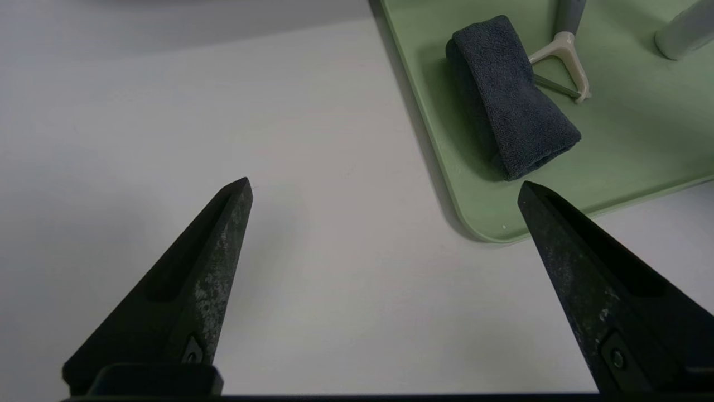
Question: Report the depth value at pixel [447, 130]. In metres, please.
Answer: 0.303 m

Question: Report the depth value at pixel [671, 158]. In metres, please.
Answer: 0.326 m

Question: Report the depth value at pixel [650, 296]. In metres, please.
Answer: 0.076 m

Question: Report the depth value at pixel [440, 240]. In metres, please.
Answer: 0.280 m

Question: Report the depth value at pixel [368, 206]. In metres, please.
Answer: 0.279 m

Question: Report the depth value at pixel [72, 281]. In metres, please.
Answer: 0.238 m

